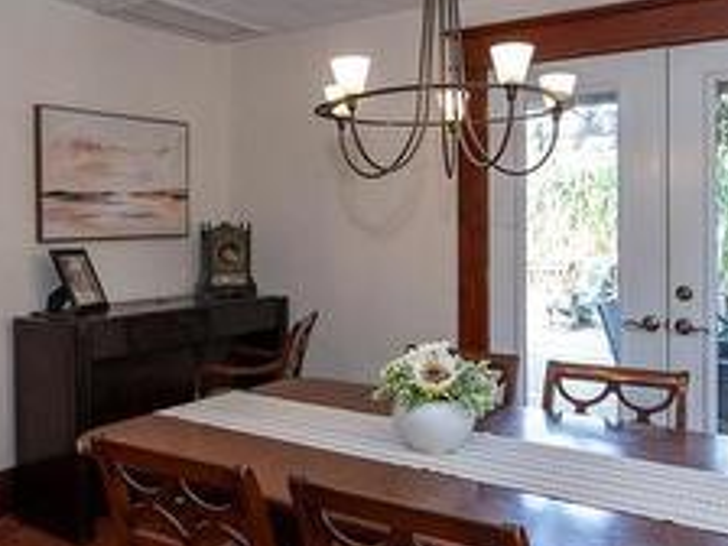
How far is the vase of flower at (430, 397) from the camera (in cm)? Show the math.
Endpoints: (375, 395), (501, 395)
Physical span ≈ 33.1 cm
Apparent span = 501 - 375 = 126 px
Focal length ≈ 760 px
Distance = focal length · physical span / apparent span = 760 · 33.1 / 126 = 199.7 cm
